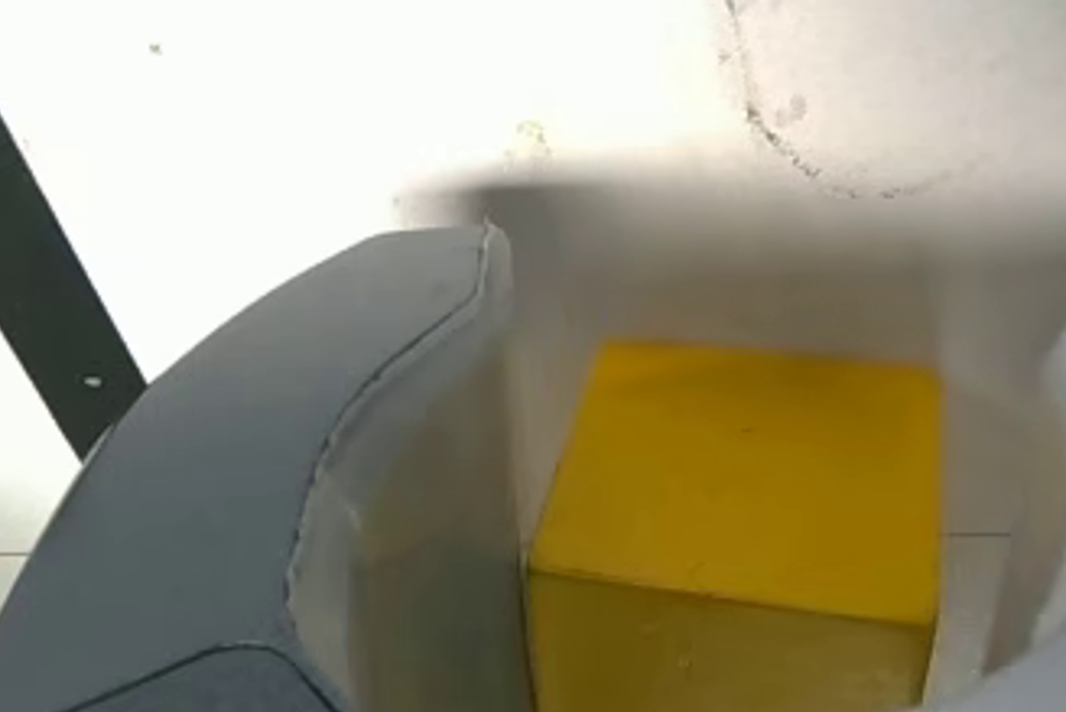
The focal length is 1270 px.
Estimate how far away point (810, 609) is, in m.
0.12
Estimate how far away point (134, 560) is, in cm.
8.3
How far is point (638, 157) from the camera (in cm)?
14.0
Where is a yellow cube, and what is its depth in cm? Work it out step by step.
Pixel: (732, 583)
Opposite edges: (534, 542), (937, 542)
Apparent size = 937 - 534 = 403 px
Real size ≈ 3.9 cm
Distance = focal length * real size / apparent size = 1270 * 3.9 / 403 = 12.3 cm
